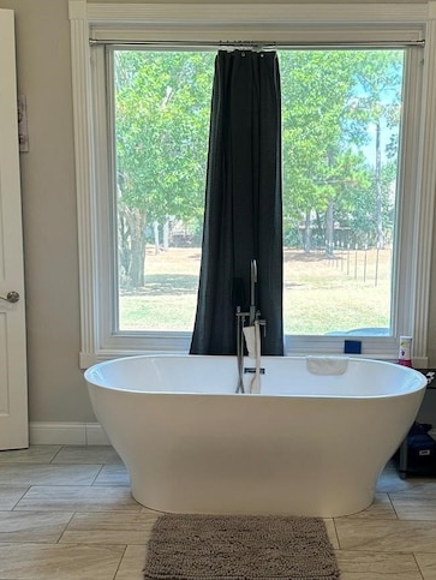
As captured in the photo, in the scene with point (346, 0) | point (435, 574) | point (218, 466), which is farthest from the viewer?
point (346, 0)

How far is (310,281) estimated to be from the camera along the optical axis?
3.69 meters

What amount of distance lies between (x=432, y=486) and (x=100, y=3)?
3.00m

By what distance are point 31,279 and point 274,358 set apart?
56.0 inches

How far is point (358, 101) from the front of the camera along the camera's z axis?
355 cm

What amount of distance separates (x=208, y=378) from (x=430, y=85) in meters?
1.93

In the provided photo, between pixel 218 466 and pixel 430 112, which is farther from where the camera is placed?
pixel 430 112

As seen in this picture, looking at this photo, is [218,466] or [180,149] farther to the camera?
[180,149]

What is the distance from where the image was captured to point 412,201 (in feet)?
11.6

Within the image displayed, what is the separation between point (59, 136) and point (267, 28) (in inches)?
49.0

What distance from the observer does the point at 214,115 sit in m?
3.43

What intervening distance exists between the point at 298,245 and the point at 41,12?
6.03 feet

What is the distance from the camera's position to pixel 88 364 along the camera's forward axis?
3.69 m

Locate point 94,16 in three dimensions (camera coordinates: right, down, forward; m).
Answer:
(-0.64, -1.42, 3.45)

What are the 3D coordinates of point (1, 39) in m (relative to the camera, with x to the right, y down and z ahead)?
(-1.11, -1.29, 3.43)

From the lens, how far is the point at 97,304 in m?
3.69

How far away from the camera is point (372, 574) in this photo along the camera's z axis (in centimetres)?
240

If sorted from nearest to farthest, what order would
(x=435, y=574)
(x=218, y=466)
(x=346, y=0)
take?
(x=435, y=574) < (x=218, y=466) < (x=346, y=0)

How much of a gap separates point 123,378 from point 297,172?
4.82ft

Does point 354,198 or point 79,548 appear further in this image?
point 354,198

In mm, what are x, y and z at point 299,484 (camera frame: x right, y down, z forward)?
(360, 858, 2823)

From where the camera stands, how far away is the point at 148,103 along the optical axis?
3619mm

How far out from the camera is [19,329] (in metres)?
3.61
